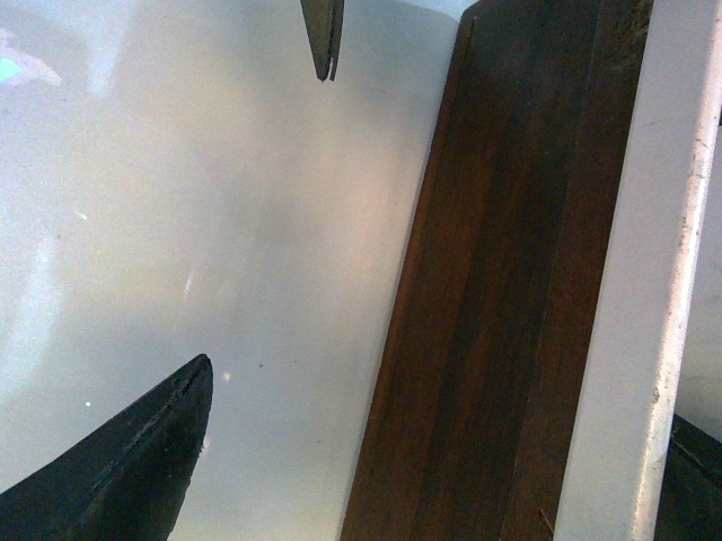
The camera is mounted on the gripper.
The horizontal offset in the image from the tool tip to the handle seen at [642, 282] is 43 mm right.
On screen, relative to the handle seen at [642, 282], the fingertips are lower.
